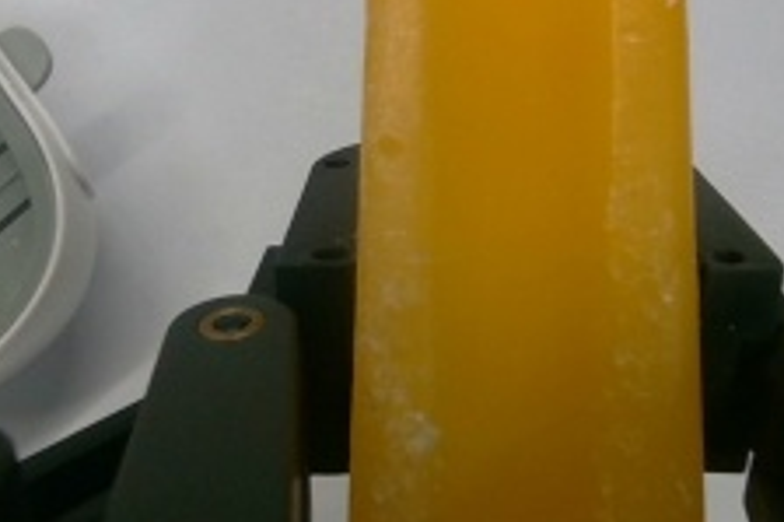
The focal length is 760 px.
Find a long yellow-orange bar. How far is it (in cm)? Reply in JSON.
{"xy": [526, 520], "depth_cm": 6.9}
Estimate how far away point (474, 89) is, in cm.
7.6
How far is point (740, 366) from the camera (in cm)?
8.3
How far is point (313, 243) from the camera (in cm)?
8.9
